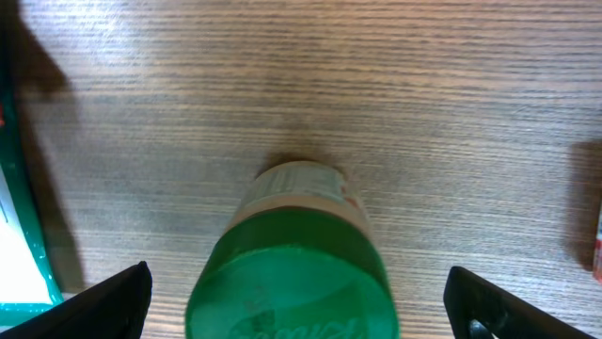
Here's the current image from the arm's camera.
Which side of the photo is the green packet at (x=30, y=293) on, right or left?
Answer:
Left.
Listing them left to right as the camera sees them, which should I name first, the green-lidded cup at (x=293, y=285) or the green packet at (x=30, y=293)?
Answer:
The green packet.
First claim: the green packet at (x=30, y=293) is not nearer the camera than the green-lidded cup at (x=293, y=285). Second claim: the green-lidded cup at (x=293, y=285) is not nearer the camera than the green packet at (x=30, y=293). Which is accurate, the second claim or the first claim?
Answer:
The first claim.
